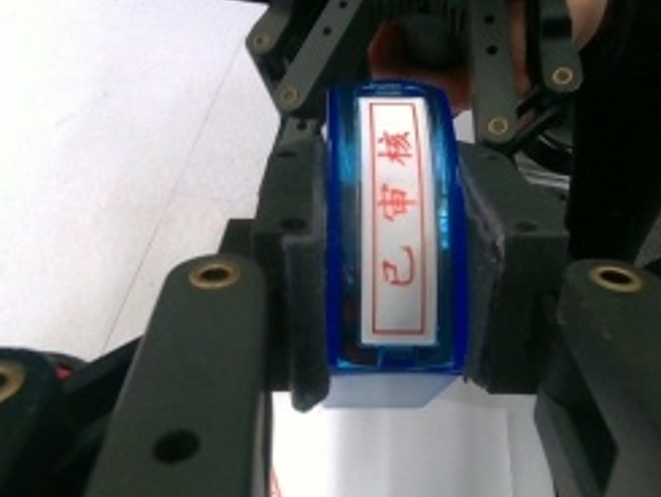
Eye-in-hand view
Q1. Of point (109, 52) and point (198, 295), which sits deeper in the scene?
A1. Point (109, 52)

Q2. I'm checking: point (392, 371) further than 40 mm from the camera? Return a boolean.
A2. True

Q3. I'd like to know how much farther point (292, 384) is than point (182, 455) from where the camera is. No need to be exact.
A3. About 39 mm

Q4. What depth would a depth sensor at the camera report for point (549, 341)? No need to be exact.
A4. About 84 mm

